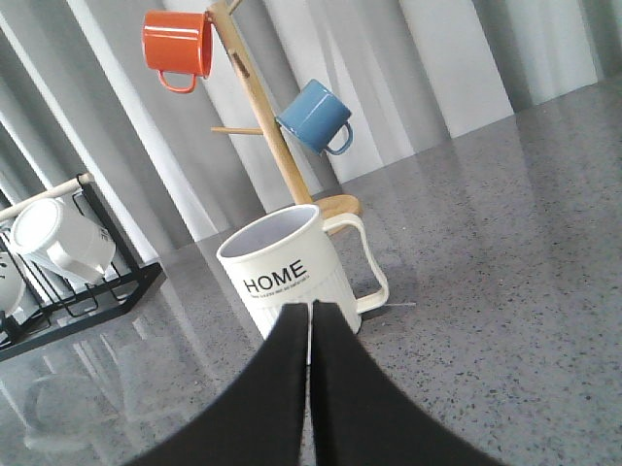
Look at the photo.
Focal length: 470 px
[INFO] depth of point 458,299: 335mm
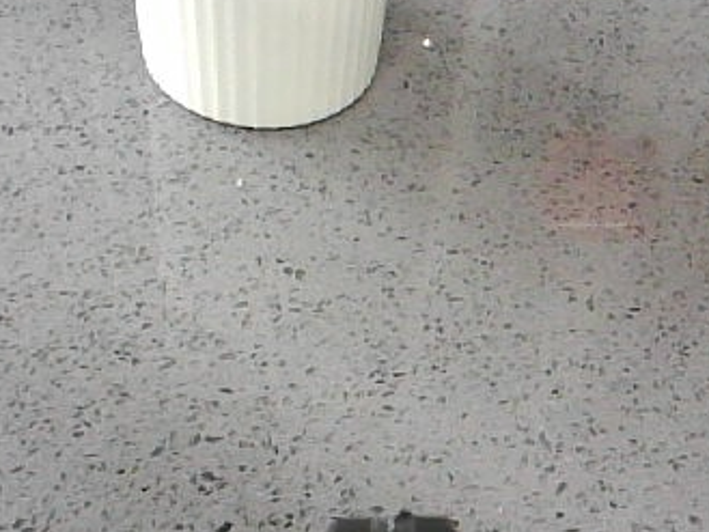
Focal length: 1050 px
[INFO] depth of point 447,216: 290mm
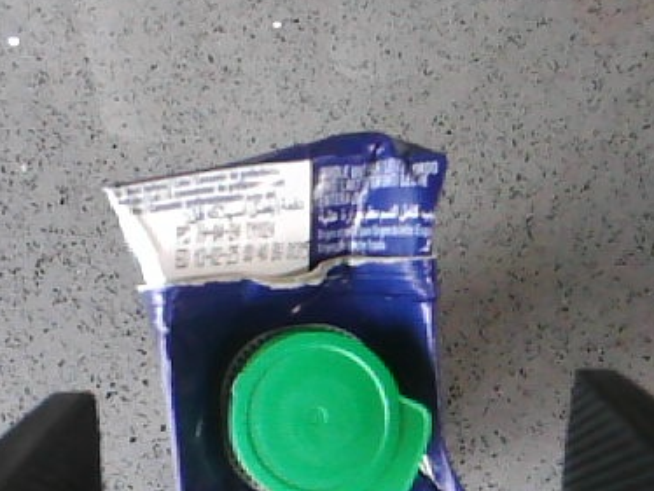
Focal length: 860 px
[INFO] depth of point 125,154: 376mm
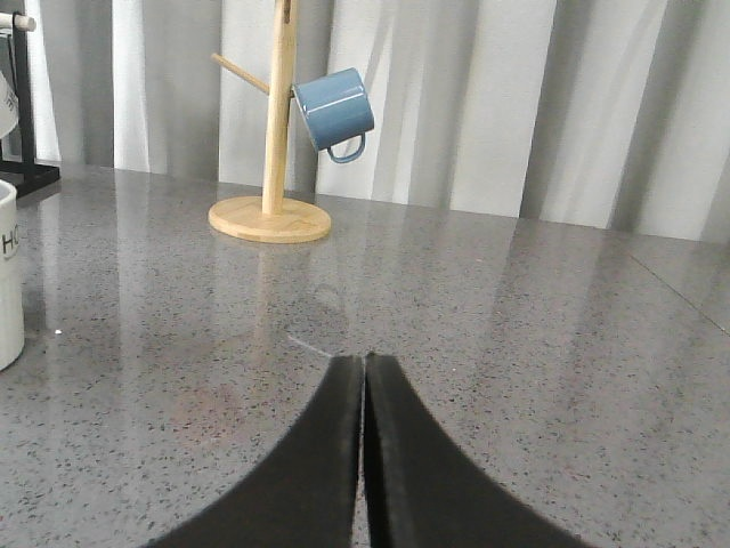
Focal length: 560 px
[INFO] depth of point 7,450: 243mm
